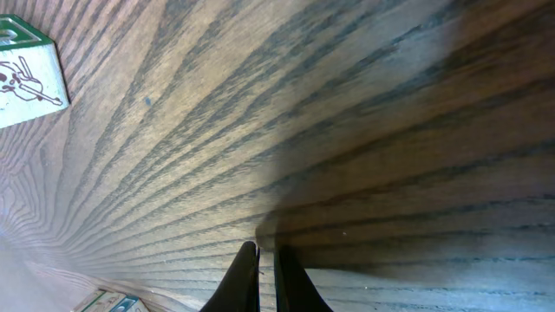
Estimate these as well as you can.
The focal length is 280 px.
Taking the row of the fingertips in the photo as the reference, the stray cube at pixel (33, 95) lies above it.
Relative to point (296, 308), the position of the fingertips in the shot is higher.
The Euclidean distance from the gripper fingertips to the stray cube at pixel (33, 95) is 12 cm.
